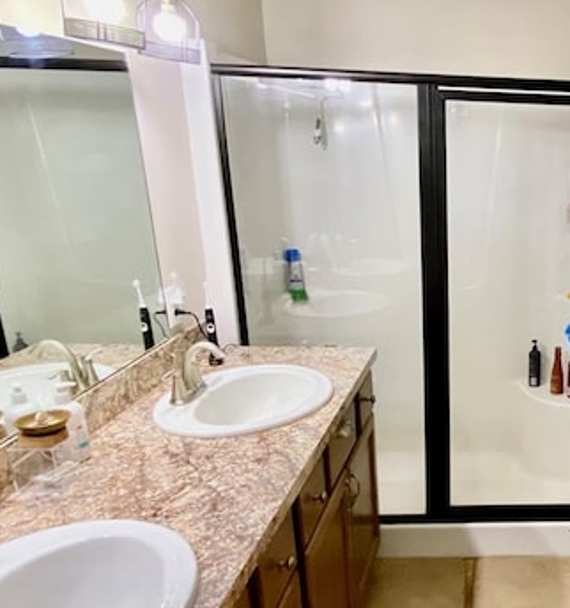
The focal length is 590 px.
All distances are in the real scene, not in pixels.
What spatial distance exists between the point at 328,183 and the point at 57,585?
2.14 meters

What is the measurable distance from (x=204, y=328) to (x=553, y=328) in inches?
66.1

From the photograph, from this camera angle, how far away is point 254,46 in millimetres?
2343

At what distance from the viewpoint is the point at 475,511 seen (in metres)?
2.32

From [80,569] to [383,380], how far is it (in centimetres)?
197

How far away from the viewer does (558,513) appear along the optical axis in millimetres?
2256

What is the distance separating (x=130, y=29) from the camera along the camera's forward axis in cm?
147

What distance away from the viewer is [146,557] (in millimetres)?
956

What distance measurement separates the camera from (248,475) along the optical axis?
1.19 m

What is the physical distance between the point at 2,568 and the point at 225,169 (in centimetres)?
147

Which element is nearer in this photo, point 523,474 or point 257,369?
point 257,369

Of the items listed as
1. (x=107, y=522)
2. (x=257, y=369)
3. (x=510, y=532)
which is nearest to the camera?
(x=107, y=522)

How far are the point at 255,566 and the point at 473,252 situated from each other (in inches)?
81.2

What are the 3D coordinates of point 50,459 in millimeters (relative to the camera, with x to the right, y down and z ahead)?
(-502, 339, 1246)

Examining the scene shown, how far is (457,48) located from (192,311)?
57.8 inches

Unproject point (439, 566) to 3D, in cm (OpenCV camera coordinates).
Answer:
(62, 105, 222)

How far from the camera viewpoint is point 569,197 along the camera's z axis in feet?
8.58

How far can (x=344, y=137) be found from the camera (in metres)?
2.70

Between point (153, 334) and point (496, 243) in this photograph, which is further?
point (496, 243)

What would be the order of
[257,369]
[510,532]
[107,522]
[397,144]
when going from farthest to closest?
[397,144]
[510,532]
[257,369]
[107,522]

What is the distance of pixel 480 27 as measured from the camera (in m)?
2.37

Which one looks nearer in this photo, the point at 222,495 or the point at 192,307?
the point at 222,495

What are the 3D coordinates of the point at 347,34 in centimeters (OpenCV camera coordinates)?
(25, -103, 241)
